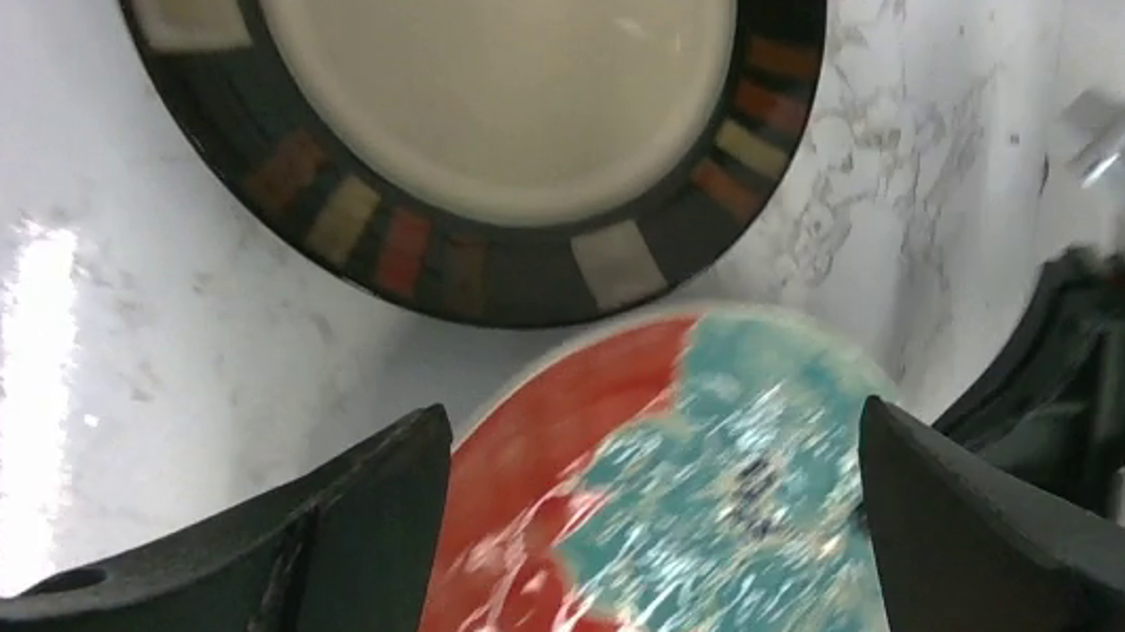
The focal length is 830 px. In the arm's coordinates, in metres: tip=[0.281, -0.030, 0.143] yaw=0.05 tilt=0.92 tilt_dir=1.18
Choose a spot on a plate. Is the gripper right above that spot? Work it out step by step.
Plate: at (493, 49)
Going straight down, the gripper lands at: (442, 347)
Offset right in the picture ≈ 0.015 m
Offset up in the picture ≈ 0.094 m
Picture right, in the arm's axes = (cos(yaw), sin(yaw)) = (cos(0.05), sin(0.05)) = (0.999, 0.050)
Picture up, in the arm's axes = (-sin(yaw), cos(yaw)) = (-0.050, 0.999)
Move = offset right × picture right + offset up × picture up = 0.015 × (0.999, 0.050) + 0.094 × (-0.050, 0.999) = (0.010, 0.095) m
Goal = tip + move = (0.281, -0.030) + (0.010, 0.095) = (0.291, 0.065) m
Distance to move = √(0.010² + 0.095²) = 0.096 m
Lined up (within 0.02 m)? 0.096 ≥ 0.02, so no
